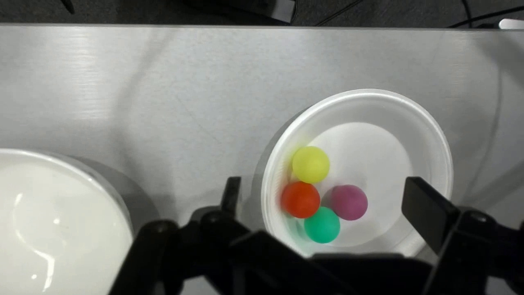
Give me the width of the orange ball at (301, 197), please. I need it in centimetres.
~4.1 cm
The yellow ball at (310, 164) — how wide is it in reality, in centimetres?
~3.8 cm
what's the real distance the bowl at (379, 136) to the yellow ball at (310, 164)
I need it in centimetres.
~10.1 cm
